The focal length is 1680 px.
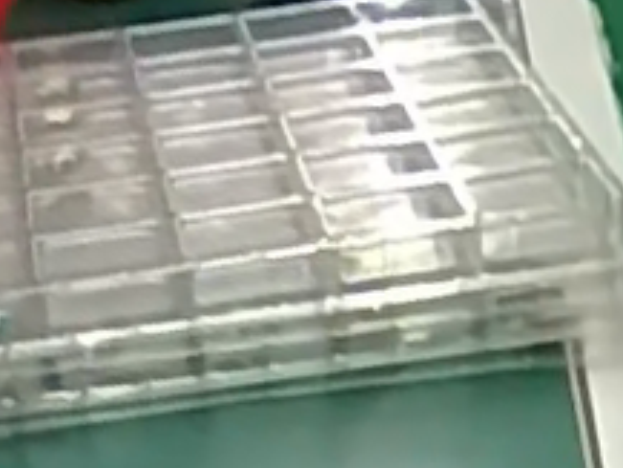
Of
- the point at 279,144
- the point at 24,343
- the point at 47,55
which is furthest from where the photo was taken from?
the point at 47,55

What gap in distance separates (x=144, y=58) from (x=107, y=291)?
17.4 cm

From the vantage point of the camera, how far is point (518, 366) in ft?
2.140

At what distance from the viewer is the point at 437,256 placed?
2.148 ft

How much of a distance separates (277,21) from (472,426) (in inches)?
9.83

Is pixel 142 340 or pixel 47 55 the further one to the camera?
pixel 47 55

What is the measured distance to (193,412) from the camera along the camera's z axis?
0.642 metres

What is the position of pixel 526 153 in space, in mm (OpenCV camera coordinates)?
(89, -33, 702)

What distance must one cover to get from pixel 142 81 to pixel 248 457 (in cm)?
22.4

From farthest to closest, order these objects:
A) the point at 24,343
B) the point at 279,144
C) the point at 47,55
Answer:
the point at 47,55 → the point at 279,144 → the point at 24,343

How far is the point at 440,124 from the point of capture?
2.364 feet

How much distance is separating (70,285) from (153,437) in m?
0.066

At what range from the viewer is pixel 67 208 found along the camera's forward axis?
68.1 centimetres

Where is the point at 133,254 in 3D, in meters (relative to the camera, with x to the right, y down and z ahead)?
(-0.069, 0.008, 0.644)

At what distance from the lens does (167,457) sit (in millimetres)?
636

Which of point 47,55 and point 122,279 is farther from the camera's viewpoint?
point 47,55

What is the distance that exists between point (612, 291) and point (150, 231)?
0.587 ft

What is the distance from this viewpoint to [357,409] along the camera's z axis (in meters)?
0.649

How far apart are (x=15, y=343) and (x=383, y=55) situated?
0.811ft

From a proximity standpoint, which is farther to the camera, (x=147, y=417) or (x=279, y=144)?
(x=279, y=144)

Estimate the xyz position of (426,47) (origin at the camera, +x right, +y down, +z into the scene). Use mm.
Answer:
(53, -86, 781)

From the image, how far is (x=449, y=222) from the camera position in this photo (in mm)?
647

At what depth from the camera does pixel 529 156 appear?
0.700m
